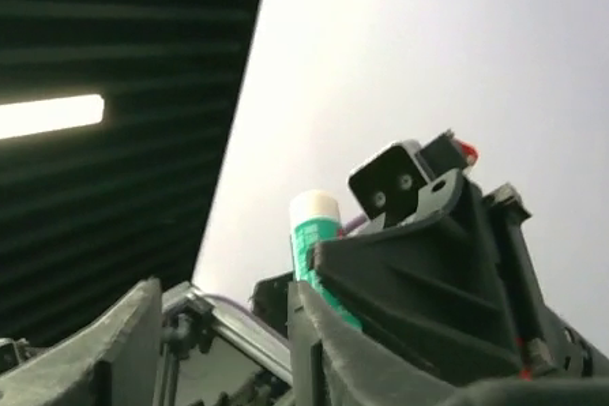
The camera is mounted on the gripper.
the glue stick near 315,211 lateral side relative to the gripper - right
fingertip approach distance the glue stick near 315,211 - 1.6 inches
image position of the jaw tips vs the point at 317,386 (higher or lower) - higher
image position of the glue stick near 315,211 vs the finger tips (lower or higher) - higher
